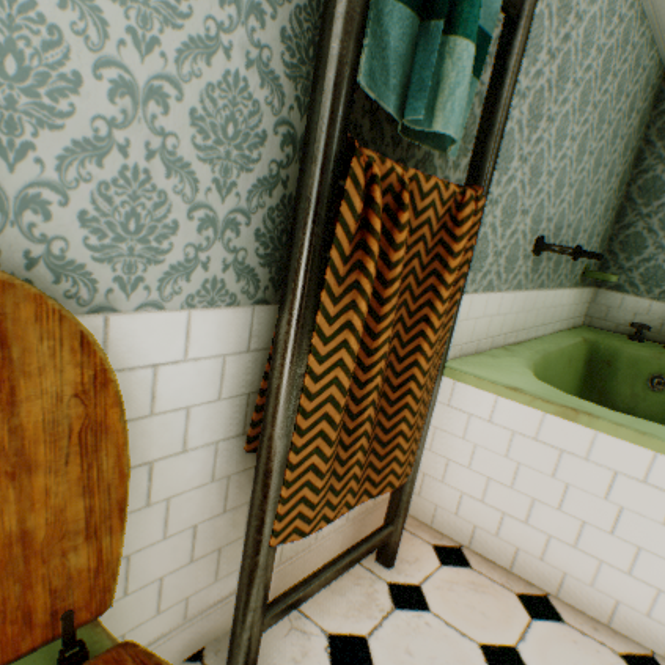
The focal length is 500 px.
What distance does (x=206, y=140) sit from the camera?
114 centimetres

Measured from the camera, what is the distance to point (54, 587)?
0.88 metres

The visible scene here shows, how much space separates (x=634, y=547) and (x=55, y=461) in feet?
7.05

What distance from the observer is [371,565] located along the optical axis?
7.14ft

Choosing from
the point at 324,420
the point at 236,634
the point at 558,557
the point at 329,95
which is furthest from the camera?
the point at 558,557

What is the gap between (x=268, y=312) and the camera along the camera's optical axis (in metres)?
1.44

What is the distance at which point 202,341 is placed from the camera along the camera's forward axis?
4.18ft

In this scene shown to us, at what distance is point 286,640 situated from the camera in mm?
1695

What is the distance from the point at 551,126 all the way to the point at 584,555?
2112mm

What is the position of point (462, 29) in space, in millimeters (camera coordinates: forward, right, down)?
(1332, 324, -758)

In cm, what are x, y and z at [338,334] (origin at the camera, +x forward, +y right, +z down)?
(131, 1, 1)

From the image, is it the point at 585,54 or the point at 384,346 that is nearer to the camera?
the point at 384,346

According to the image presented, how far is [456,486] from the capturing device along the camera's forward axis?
96.9 inches

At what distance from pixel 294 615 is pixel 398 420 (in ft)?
2.75

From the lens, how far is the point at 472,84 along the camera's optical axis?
1598 mm

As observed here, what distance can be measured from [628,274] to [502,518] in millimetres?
3198

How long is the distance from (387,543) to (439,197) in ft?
4.78

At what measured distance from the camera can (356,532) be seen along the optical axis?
2.28 metres

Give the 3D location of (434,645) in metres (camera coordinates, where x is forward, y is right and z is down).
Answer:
(1.80, 0.37, 1.16)

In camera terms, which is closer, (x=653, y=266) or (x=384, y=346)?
(x=384, y=346)

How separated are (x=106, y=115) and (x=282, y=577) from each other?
1658 millimetres

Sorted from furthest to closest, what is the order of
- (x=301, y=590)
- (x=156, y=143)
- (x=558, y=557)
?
(x=558, y=557) → (x=301, y=590) → (x=156, y=143)

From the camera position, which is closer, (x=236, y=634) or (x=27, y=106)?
(x=27, y=106)
